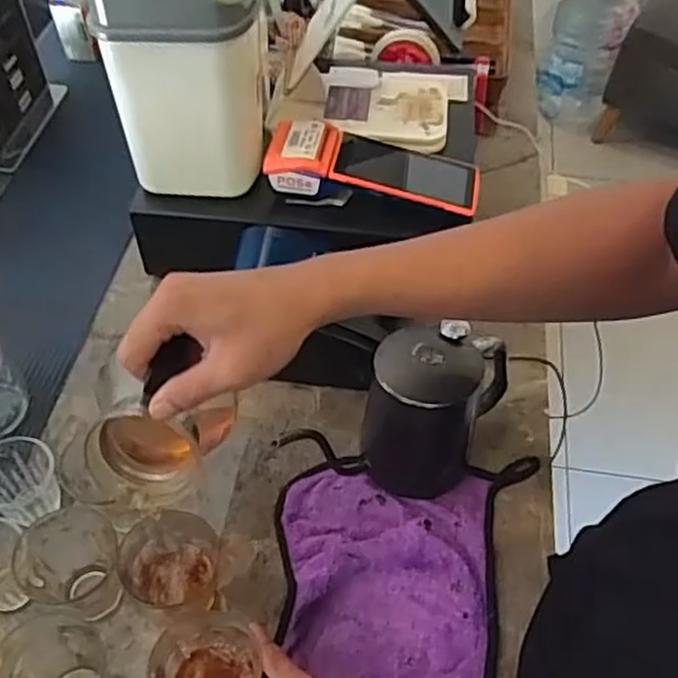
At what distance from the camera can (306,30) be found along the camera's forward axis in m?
0.827

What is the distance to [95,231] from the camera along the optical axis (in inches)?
41.78

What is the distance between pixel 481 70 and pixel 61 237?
63.8cm

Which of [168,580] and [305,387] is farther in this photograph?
[305,387]

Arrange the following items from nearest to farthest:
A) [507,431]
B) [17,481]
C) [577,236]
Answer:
[577,236] < [17,481] < [507,431]

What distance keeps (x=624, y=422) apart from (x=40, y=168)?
1199 millimetres

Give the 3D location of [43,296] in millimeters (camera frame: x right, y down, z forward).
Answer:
(-421, -58, 971)

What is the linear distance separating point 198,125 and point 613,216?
43.1 centimetres

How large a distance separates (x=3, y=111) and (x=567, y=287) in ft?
2.763

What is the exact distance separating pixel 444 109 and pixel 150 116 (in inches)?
13.54

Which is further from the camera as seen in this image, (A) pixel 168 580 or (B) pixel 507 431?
(B) pixel 507 431

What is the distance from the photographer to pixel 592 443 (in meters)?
1.530

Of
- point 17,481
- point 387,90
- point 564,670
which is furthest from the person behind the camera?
point 387,90

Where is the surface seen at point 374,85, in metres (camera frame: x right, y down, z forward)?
(0.040, -0.299, 0.871)

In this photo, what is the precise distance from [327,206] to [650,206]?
1.251ft

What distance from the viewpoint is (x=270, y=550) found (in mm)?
581

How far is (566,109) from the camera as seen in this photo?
2.730 meters

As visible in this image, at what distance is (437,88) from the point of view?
0.868 m

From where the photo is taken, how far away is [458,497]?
61.6 cm

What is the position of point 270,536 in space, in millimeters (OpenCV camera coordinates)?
(-61, 178, 592)

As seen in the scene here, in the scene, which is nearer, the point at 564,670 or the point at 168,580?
the point at 564,670

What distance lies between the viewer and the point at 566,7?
99.37 inches

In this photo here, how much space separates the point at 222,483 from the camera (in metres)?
0.625
